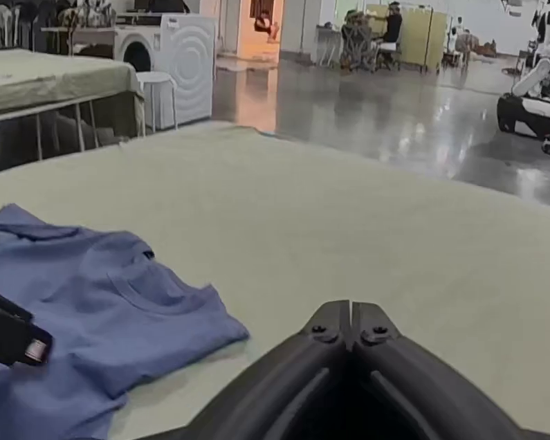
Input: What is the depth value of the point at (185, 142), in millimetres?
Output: 1167 millimetres
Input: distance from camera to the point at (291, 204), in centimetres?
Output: 81.8 centimetres
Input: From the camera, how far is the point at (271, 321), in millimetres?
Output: 508 millimetres
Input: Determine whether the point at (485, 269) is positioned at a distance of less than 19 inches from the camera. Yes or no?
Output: no
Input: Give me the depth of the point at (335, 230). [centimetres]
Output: 72.6 centimetres
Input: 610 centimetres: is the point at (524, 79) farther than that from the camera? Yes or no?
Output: no
